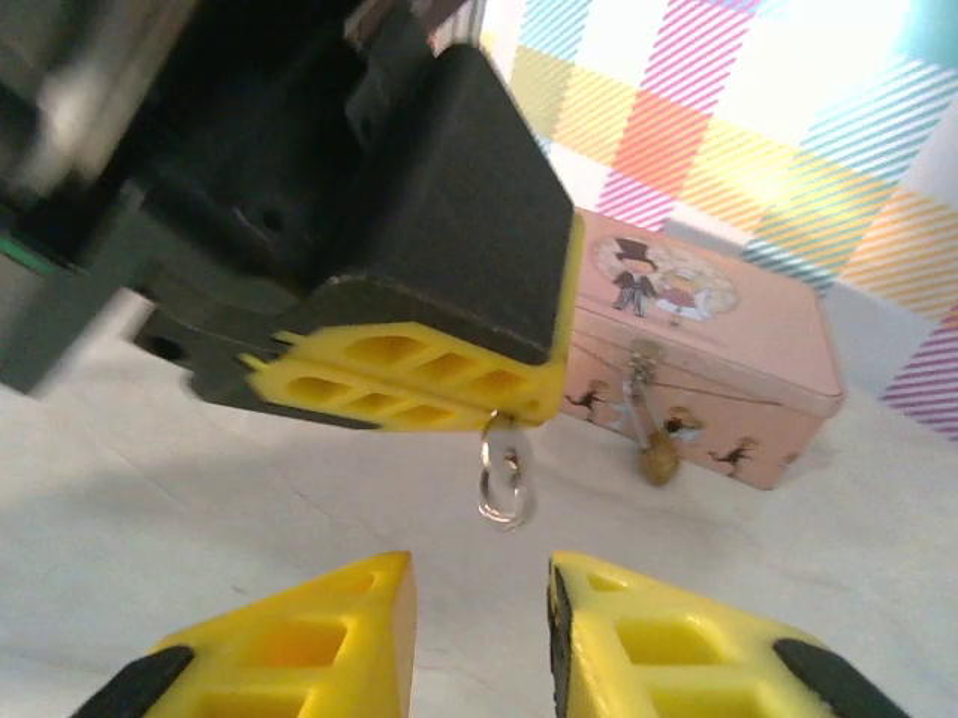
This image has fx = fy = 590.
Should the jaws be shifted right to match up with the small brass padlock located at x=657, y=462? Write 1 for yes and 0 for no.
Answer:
1
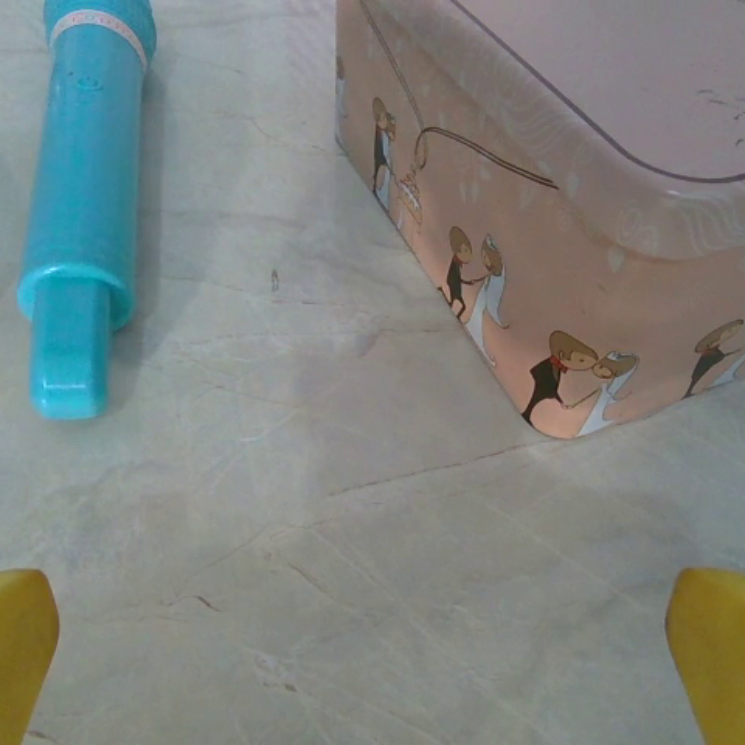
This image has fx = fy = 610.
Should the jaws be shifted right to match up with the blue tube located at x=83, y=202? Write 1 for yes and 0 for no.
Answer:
0
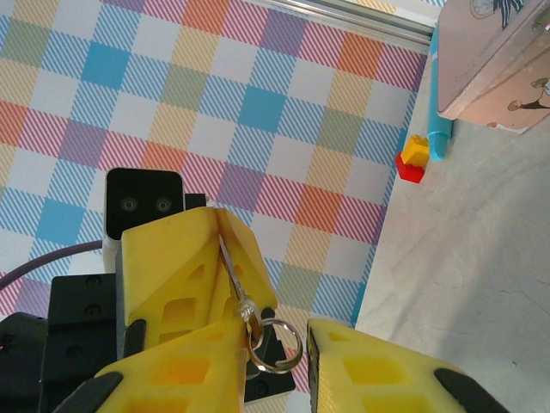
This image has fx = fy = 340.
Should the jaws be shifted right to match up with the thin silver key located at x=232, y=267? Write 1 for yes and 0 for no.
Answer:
0
